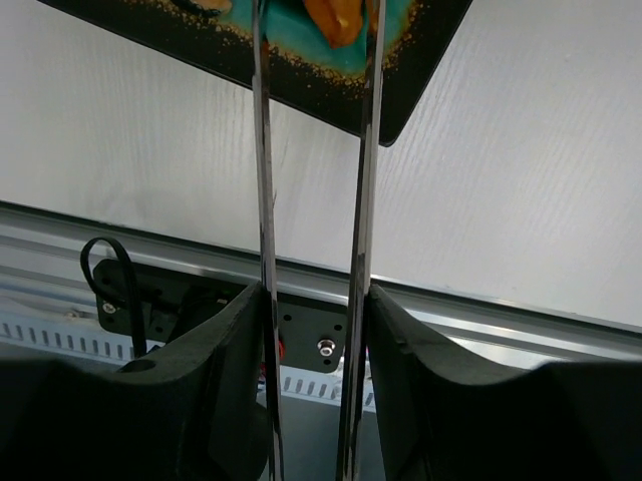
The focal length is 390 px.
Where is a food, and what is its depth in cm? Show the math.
Position in the image: (337, 19)
Opposite edges: (316, 24), (362, 24)
Apparent span = 362 - 316 = 46 px
Real span: about 2.3 cm
Depth = focal length * real span / apparent span = 390 * 2.3 / 46 = 19.5 cm
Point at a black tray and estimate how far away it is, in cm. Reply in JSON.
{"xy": [322, 89], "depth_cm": 20.7}
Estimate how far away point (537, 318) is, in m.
0.307
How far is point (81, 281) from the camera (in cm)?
30.1
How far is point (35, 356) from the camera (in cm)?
34.2
